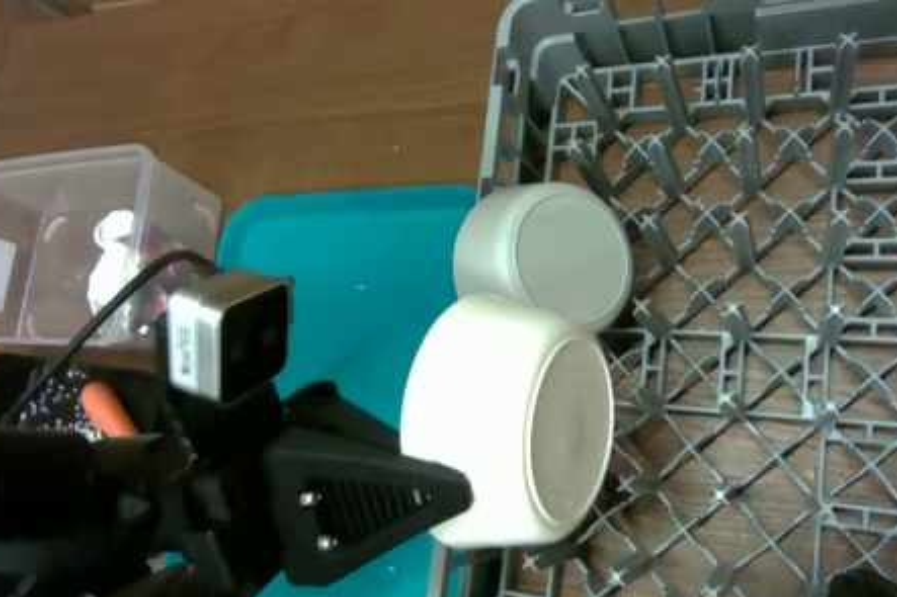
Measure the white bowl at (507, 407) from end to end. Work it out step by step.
Actual span ≈ 10.0 cm
Edges: (507, 300), (507, 545)
Apparent span = 545 - 300 = 245 px
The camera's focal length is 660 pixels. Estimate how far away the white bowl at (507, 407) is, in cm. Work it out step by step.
Depth = focal length * actual span / apparent span = 660 * 10.0 / 245 = 26.9 cm
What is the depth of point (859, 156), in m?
0.432
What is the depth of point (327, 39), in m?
0.656
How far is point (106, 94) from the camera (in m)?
0.780
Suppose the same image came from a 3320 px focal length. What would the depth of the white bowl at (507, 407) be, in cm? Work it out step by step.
Depth = focal length * actual span / apparent span = 3320 * 10.0 / 245 = 135.5 cm
